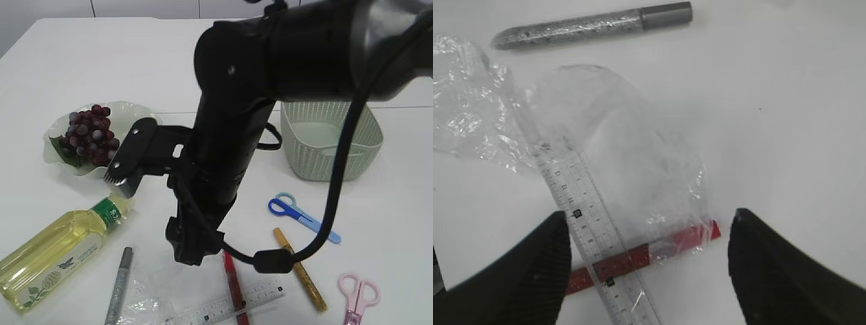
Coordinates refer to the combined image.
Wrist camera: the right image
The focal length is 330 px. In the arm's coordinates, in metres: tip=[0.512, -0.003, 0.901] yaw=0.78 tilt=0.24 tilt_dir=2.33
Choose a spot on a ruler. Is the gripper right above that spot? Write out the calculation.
Ruler: pixel (578, 203)
Spot straight below the gripper: (643, 156)
Gap right in the picture ≈ -0.044 m
Gap up in the picture ≈ -0.032 m
Picture right, in the arm's axes = (cos(yaw), sin(yaw)) = (cos(0.78), sin(0.78)) = (0.711, 0.703)
Picture up, in the arm's axes = (-sin(yaw), cos(yaw)) = (-0.703, 0.711)
Move = gap right × picture right + gap up × picture up = -0.044 × (0.711, 0.703) + (-0.032) × (-0.703, 0.711) = (-0.009, -0.054) m
New position = tip + move = (0.512, -0.003) + (-0.009, -0.054) = (0.503, -0.057) m
Length of the move = √((-0.009)² + (-0.054)²) = 0.055 m
Lined up (within 0.02 m)? 0.055 ≥ 0.02, so no
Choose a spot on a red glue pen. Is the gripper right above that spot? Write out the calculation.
Red glue pen: pixel (687, 238)
Spot straight below the gripper: (643, 156)
Gap right in the picture ≈ 0.031 m
Gap up in the picture ≈ -0.058 m
Picture right, in the arm's axes = (cos(yaw), sin(yaw)) = (cos(0.78), sin(0.78)) = (0.711, 0.703)
Picture up, in the arm's axes = (-sin(yaw), cos(yaw)) = (-0.703, 0.711)
Move = gap right × picture right + gap up × picture up = 0.031 × (0.711, 0.703) + (-0.058) × (-0.703, 0.711) = (0.063, -0.019) m
New position = tip + move = (0.512, -0.003) + (0.063, -0.019) = (0.575, -0.022) m
Length of the move = √(0.063² + (-0.019)²) = 0.066 m
Lined up (within 0.02 m)? 0.066 ≥ 0.02, so no
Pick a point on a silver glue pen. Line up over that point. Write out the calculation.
Silver glue pen: pixel (588, 28)
Spot straight below the gripper: (643, 156)
Gap right in the picture ≈ -0.035 m
Gap up in the picture ≈ 0.084 m
Picture right, in the arm's axes = (cos(yaw), sin(yaw)) = (cos(0.78), sin(0.78)) = (0.711, 0.703)
Picture up, in the arm's axes = (-sin(yaw), cos(yaw)) = (-0.703, 0.711)
Move = gap right × picture right + gap up × picture up = -0.035 × (0.711, 0.703) + 0.084 × (-0.703, 0.711) = (-0.084, 0.035) m
New position = tip + move = (0.512, -0.003) + (-0.084, 0.035) = (0.428, 0.032) m
Length of the move = √((-0.084)² + 0.035²) = 0.091 m
Lined up to begin with (within 0.02 m)? 0.091 ≥ 0.02, so no
